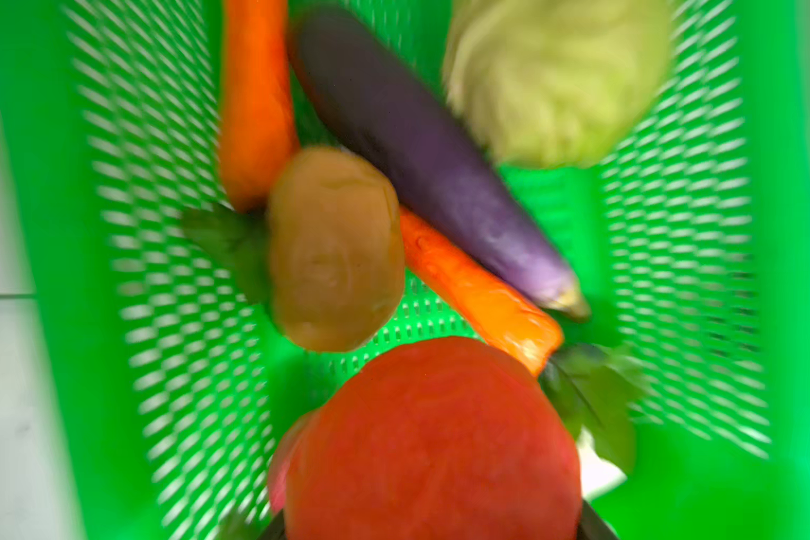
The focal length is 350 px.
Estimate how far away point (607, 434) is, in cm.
17.7
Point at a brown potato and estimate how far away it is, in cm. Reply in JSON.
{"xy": [334, 248], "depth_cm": 14.7}
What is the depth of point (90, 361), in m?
0.107
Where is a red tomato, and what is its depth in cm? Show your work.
Position in the image: (425, 440)
Edges: (287, 486), (580, 486)
Size in the image = 580 - 287 = 293 px
Real size ~ 6.0 cm
Depth = focal length * real size / size in the image = 350 * 6.0 / 293 = 7.2 cm
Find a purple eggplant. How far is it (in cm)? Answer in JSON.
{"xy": [425, 154], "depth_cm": 16.8}
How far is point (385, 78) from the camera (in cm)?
16.1
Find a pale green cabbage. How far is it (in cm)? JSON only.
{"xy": [551, 77], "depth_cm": 13.6}
